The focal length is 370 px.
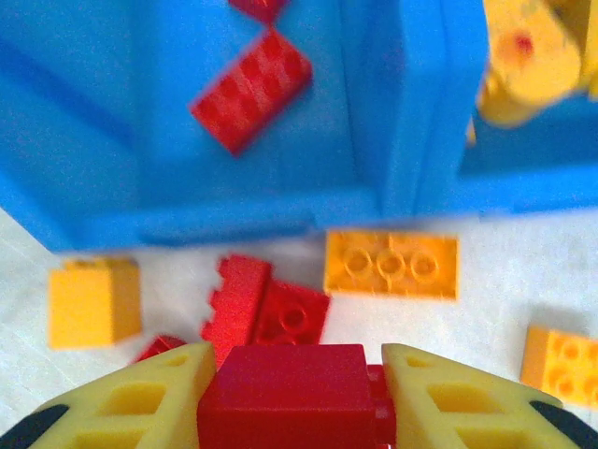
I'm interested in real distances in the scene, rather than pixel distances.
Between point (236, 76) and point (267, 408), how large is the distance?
0.17m

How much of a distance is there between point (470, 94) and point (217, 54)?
0.16 metres

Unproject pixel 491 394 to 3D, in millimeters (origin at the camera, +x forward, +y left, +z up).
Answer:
(66, -36, -30)

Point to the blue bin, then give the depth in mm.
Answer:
(234, 224), 152 mm

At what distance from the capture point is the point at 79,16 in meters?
0.17

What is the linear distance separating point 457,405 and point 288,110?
0.18 m

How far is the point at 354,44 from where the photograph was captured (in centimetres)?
17.2

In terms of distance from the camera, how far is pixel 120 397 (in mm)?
69

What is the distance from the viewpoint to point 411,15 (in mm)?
97

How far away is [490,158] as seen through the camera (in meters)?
0.20

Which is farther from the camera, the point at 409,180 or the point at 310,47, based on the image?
the point at 310,47

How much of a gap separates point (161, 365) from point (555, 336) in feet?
0.60

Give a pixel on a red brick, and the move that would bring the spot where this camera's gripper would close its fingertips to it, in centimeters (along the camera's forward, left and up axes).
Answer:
(285, 398), offset (-2.0, 0.2, 0.1)

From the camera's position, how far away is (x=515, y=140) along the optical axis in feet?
0.66

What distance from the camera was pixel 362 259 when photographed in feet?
0.59

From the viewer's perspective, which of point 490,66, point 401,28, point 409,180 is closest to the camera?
point 401,28

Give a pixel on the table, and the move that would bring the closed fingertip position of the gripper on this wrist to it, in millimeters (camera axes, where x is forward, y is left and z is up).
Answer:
(523, 271), offset (103, -123, 11)

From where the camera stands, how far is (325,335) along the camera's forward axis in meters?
0.20

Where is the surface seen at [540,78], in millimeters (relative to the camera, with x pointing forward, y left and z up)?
(171, -116, 69)

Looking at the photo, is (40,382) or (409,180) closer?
(409,180)
